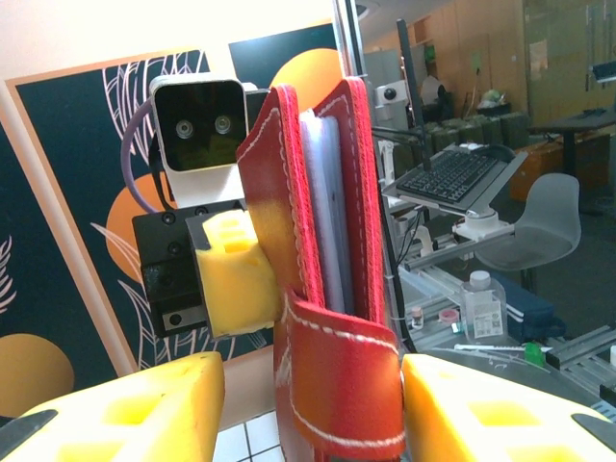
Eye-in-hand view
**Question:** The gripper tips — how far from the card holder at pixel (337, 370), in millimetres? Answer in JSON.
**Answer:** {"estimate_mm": 14}

